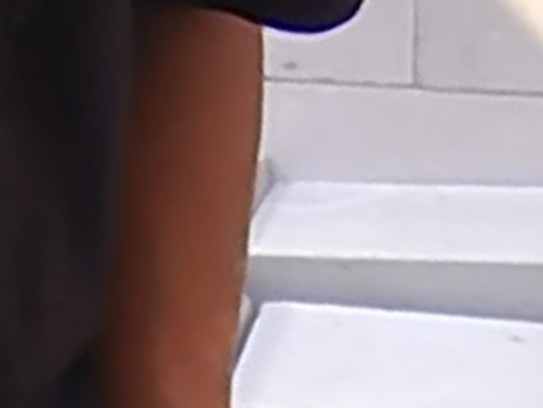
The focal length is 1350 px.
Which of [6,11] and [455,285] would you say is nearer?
[6,11]

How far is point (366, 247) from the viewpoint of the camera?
1.55m

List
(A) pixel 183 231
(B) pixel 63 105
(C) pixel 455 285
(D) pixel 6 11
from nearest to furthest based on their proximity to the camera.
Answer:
(D) pixel 6 11, (B) pixel 63 105, (A) pixel 183 231, (C) pixel 455 285

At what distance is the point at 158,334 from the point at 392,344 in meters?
0.97

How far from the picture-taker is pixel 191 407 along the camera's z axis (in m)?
0.47

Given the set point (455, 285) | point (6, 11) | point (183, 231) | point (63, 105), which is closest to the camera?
point (6, 11)

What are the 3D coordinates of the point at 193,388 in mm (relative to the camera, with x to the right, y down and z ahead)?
(-27, 63, 466)

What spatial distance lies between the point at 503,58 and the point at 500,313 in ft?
0.98

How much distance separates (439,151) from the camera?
1.65m

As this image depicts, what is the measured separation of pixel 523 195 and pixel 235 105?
46.95 inches

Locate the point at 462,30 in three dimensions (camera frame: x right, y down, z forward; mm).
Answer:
(220, -200, 1558)

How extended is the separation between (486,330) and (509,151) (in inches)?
10.99

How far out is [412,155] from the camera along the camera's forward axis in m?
1.66

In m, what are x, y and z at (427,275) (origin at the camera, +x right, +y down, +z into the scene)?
(0.175, 0.079, 1.505)

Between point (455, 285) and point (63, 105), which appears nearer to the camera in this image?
point (63, 105)

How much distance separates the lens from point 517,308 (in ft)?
4.75

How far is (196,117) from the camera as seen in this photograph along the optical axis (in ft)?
1.50

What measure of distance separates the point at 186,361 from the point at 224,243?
0.141ft

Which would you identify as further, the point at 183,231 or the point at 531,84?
the point at 531,84

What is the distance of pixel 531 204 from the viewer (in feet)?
5.29

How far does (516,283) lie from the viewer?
146.8 cm

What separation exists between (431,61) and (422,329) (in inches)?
13.27

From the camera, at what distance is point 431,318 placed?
1438 mm
